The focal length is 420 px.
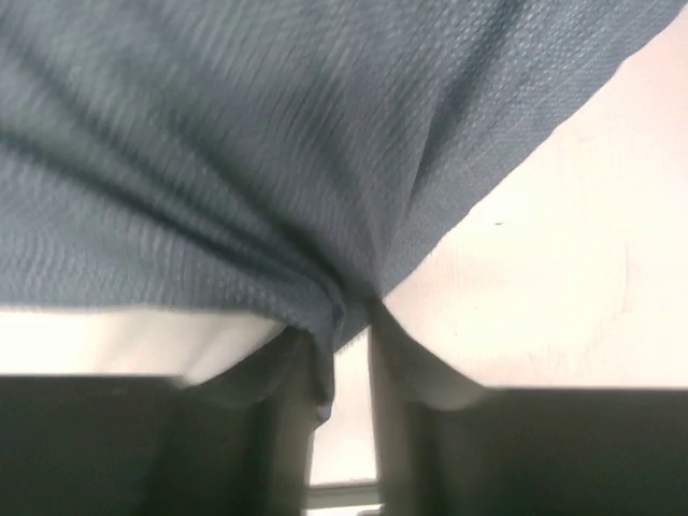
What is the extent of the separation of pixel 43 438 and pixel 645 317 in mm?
352

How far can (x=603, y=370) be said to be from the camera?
0.987 feet

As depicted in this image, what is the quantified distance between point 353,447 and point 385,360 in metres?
0.26

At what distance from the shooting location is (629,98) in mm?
273

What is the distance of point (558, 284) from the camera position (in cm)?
29.3

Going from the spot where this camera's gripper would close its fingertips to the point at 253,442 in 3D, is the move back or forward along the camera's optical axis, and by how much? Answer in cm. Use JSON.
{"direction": "back", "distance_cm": 9.6}

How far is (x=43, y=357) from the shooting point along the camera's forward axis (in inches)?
12.41

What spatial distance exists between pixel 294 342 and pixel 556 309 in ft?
0.83

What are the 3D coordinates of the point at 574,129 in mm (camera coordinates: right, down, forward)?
(153, -90, 278)

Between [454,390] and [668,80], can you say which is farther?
[668,80]

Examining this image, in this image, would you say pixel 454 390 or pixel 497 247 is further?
pixel 497 247

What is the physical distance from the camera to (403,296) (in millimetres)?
300

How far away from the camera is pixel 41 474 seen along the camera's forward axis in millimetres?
30

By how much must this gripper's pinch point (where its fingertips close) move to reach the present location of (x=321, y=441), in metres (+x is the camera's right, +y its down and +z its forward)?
(-0.016, 0.118, 0.170)

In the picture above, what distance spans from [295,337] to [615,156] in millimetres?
275

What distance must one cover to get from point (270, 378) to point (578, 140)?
28.2cm

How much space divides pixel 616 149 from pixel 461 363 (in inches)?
7.10

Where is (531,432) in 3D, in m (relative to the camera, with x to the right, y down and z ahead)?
(0.014, 0.013, 0.032)

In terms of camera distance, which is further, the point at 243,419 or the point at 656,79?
the point at 656,79

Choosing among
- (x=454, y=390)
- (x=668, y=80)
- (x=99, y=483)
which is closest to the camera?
(x=99, y=483)

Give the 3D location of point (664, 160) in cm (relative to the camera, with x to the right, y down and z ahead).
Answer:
(21.4, -6.9, 27.8)

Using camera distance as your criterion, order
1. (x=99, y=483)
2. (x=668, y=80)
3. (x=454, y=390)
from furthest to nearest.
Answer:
(x=668, y=80), (x=454, y=390), (x=99, y=483)

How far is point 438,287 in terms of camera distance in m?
0.30

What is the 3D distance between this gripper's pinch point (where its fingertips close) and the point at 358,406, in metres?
0.19

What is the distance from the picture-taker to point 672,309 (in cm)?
29.1

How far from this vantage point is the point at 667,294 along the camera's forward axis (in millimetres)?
290

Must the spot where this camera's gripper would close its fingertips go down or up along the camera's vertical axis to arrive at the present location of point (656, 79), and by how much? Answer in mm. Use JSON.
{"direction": "up", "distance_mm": 138}
